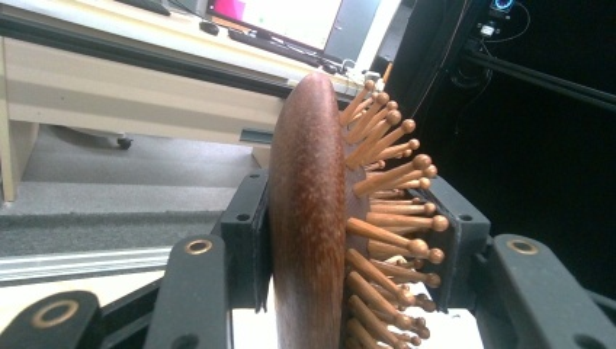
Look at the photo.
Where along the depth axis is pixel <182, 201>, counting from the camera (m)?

Pixel <182, 201> appears at a camera distance of 1.47 meters.

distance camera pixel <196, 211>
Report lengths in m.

The estimated depth of pixel <196, 211> from the camera is 1.44 meters.

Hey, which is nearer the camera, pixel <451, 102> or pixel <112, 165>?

Of pixel <451, 102> and pixel <112, 165>, the camera is closer to pixel <451, 102>.

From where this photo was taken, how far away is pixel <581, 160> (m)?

From where the picture was taken, pixel <581, 160> is about 0.97 meters away.

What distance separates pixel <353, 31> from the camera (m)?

Seen from the camera, pixel <353, 31> lies at a depth of 4.24 meters.

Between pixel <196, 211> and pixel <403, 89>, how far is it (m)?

The vector from pixel <403, 89> to pixel <196, 211> has a length of 1.05 meters.

